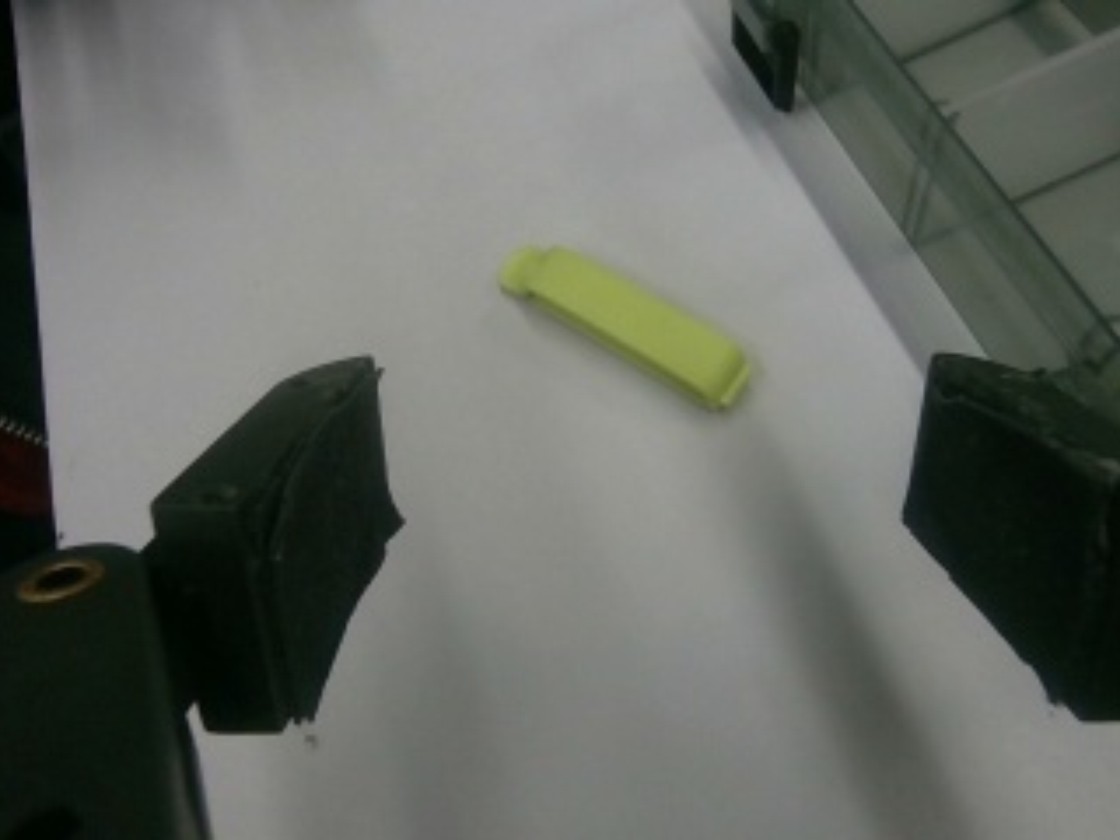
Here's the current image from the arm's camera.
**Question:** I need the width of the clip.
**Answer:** 1.5 cm

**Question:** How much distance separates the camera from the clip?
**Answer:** 16.6 cm

